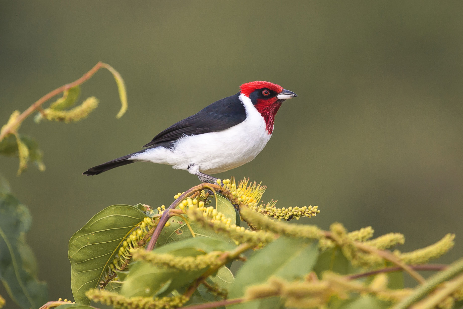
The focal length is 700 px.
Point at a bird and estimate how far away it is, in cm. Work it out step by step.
Position in the image: (215, 134)
Opposite edges: (83, 173), (296, 95)
Apparent span = sqrt((296 - 83)^2 + (173 - 95)^2) = 227 px
Physical span ≈ 16.0 cm
Depth = focal length * physical span / apparent span = 700 * 16.0 / 227 = 49.3 cm
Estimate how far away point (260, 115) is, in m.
0.496
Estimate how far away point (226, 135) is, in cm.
47.4
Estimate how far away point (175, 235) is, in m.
0.257
